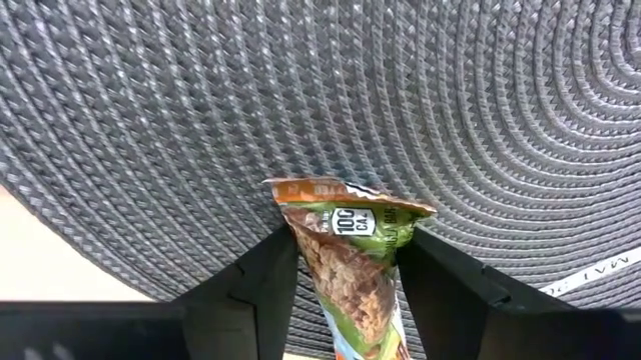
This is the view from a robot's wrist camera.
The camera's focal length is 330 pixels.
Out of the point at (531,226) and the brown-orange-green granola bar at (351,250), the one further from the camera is the point at (531,226).
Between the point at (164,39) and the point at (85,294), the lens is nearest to the point at (164,39).
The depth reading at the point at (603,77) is 10.4 centimeters.
